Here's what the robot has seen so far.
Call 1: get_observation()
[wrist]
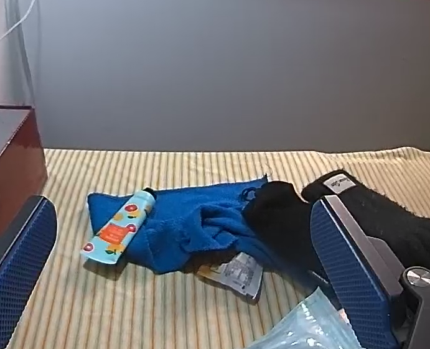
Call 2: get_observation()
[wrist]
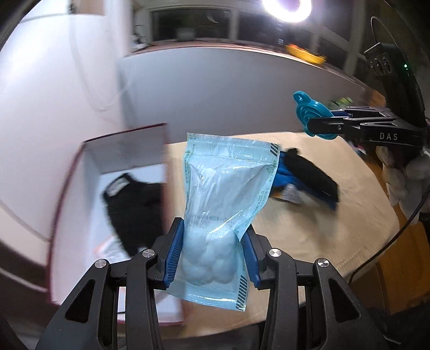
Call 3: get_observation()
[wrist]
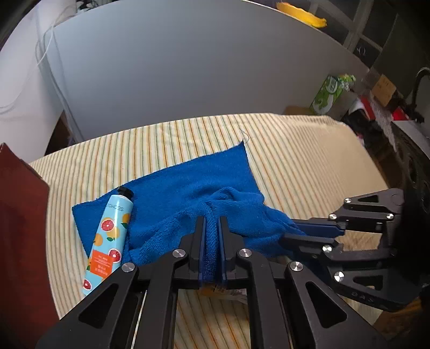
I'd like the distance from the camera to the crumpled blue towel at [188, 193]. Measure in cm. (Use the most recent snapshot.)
16.1 cm
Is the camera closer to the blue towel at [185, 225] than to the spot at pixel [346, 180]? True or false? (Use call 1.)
true
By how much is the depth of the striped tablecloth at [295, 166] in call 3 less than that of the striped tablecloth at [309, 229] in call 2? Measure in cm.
6.1 cm
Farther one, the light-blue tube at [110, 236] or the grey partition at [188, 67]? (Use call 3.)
the grey partition
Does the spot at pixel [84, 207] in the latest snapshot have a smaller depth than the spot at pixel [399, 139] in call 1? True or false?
true
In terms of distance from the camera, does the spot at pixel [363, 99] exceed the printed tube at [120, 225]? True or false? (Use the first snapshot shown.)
true
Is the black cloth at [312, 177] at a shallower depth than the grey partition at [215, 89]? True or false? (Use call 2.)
true
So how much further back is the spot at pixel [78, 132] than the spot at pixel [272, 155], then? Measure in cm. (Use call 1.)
35.5 cm
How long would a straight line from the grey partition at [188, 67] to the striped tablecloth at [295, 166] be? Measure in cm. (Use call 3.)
46.1 cm
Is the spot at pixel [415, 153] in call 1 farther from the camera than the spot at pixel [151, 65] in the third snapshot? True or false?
true
